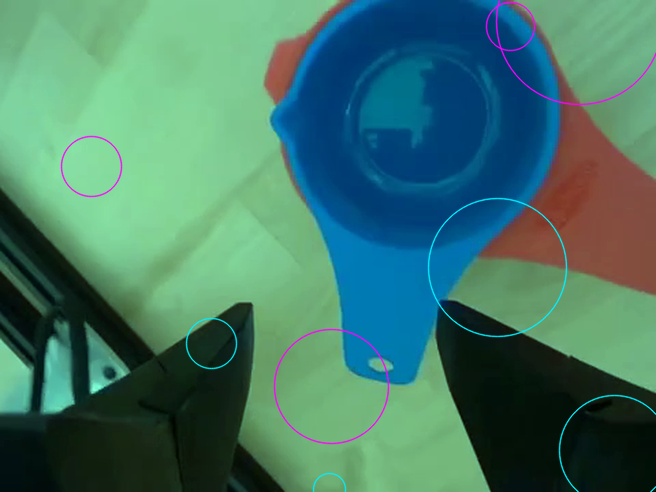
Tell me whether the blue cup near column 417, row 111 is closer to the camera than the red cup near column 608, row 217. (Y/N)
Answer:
N
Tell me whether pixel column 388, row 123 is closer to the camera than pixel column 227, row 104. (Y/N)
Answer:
Y
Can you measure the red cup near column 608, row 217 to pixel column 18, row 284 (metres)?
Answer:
0.295
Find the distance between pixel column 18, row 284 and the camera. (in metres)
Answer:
0.254
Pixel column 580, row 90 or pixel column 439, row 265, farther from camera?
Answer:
pixel column 580, row 90
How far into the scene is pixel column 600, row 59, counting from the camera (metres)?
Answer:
0.165
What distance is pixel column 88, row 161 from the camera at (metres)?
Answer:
0.235
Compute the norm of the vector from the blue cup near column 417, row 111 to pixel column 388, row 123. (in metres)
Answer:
0.011
